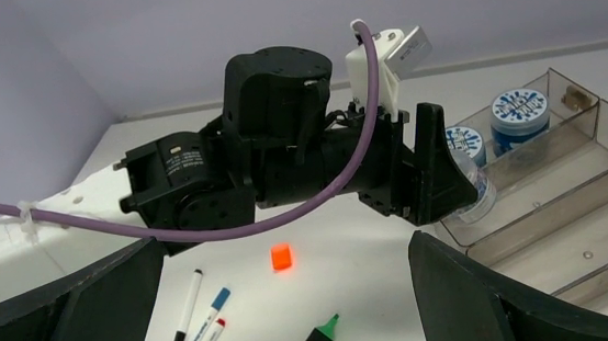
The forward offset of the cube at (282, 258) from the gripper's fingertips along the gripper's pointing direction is 21.9 cm.
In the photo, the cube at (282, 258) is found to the left of the gripper.
